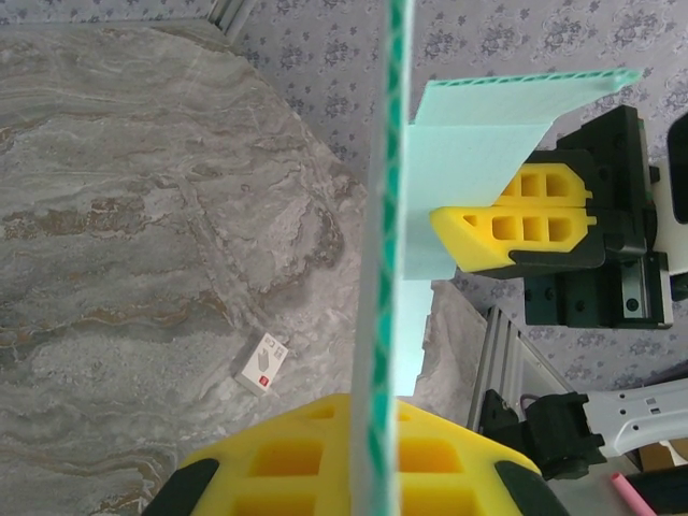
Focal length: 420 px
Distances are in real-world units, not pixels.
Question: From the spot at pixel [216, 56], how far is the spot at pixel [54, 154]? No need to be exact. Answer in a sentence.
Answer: distance from the spot at pixel [216, 56] to the spot at pixel [54, 154] is roughly 34 centimetres

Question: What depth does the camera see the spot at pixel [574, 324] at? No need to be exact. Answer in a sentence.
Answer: From the viewpoint of this photo, the spot at pixel [574, 324] is 21 centimetres away.

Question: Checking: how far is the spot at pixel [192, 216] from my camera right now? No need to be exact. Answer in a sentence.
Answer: The spot at pixel [192, 216] has a depth from the camera of 46 centimetres.

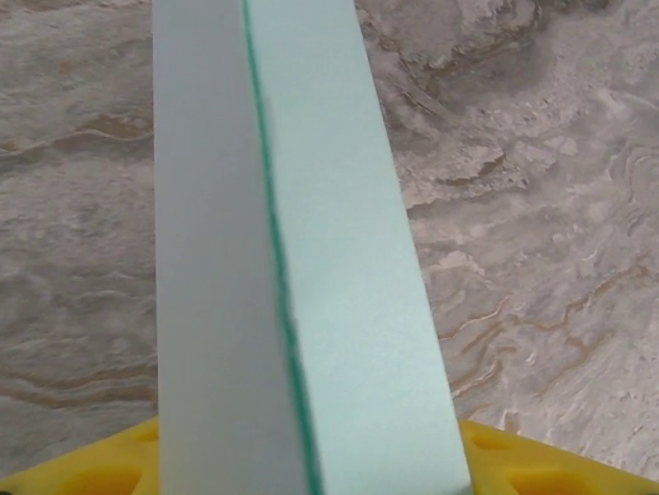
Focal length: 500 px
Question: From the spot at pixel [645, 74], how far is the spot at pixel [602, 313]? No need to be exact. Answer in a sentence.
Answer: distance from the spot at pixel [645, 74] to the spot at pixel [602, 313] is roughly 16 centimetres

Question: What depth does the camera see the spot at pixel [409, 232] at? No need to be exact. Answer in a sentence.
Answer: From the viewpoint of this photo, the spot at pixel [409, 232] is 8 centimetres away.

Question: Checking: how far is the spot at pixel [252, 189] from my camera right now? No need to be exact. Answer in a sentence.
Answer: The spot at pixel [252, 189] has a depth from the camera of 7 centimetres.

